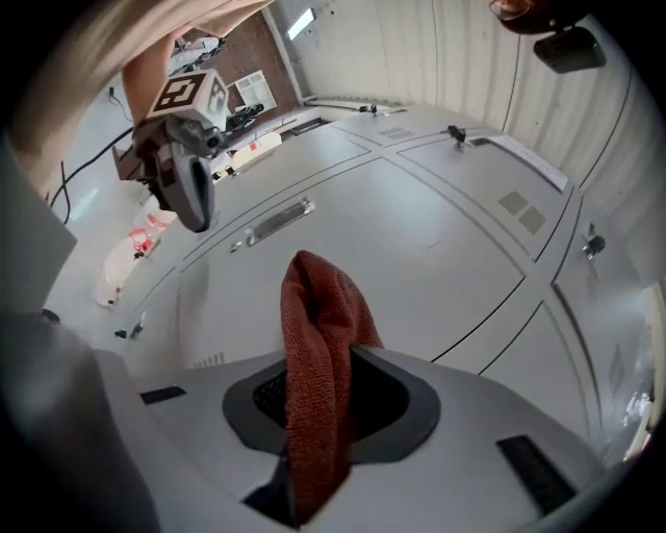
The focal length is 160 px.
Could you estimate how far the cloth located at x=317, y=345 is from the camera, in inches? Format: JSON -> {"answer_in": 3}
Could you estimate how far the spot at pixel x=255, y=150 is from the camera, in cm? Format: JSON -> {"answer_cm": 115}
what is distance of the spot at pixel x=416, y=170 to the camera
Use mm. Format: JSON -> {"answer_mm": 200}
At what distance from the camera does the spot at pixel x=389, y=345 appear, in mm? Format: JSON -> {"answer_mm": 113}
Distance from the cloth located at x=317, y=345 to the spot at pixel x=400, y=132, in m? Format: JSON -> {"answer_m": 0.42}
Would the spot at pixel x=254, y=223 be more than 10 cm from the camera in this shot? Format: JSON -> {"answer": true}
